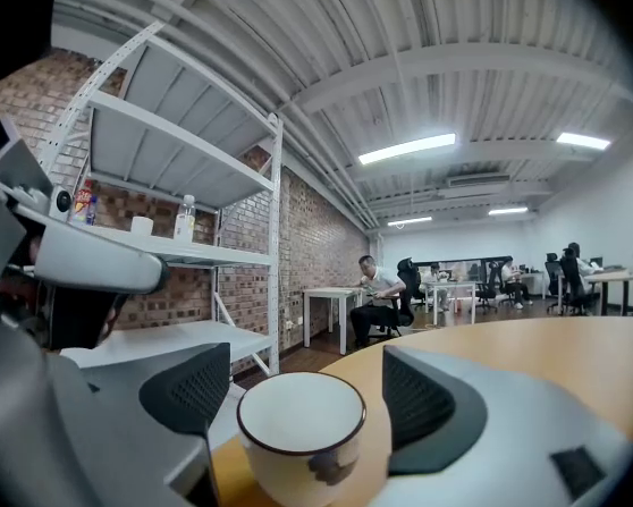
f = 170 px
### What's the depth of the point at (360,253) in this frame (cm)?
446.8 centimeters

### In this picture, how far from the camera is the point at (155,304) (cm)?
75.2 centimeters

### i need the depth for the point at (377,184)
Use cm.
334.0 centimeters

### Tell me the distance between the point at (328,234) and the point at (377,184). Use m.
1.602 meters

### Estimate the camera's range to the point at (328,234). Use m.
2.862 meters

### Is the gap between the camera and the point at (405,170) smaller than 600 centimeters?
Yes

